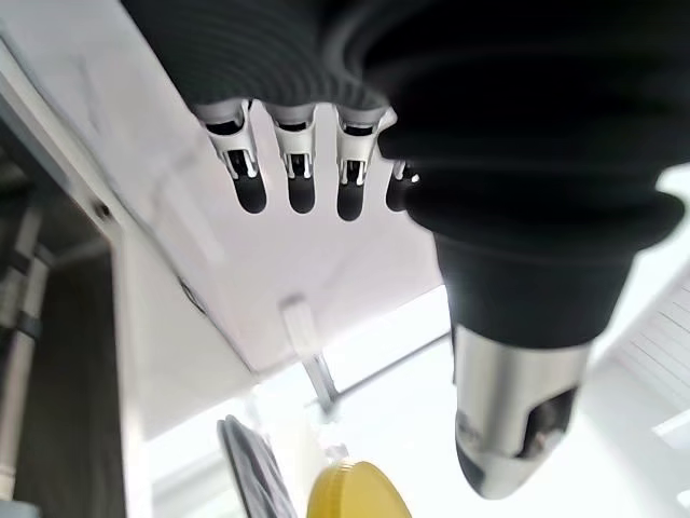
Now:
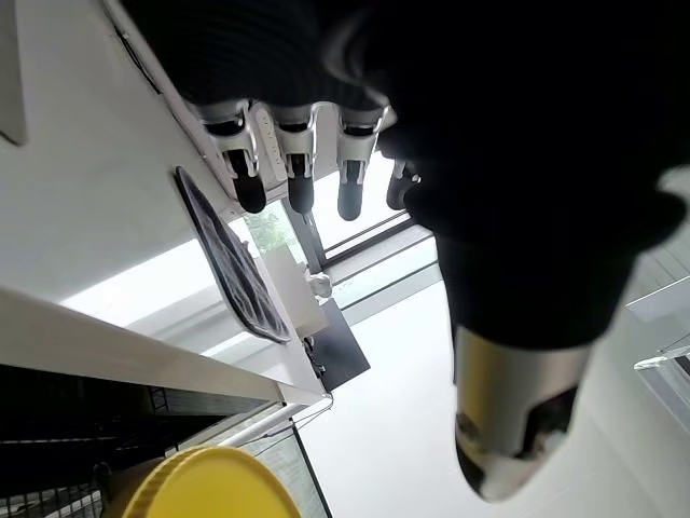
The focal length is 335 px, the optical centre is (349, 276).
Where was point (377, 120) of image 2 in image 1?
on the gripper
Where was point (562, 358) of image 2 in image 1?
on the gripper
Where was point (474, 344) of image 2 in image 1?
on the gripper
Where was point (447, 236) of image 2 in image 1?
on the gripper
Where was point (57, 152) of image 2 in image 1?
out of view
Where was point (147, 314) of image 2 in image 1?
out of view
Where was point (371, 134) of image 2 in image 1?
on the gripper
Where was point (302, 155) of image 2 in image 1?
on the gripper
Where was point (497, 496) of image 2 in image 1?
on the gripper
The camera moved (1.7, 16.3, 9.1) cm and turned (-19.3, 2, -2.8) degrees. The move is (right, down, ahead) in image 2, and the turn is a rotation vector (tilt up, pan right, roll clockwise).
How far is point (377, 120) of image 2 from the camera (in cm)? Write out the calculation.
In image 1: it moves with the camera, so can't triangulate
Estimated depth ≈ 12.9 cm
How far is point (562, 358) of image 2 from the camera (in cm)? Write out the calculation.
In image 1: it moves with the camera, so can't triangulate
Estimated depth ≈ 6.9 cm
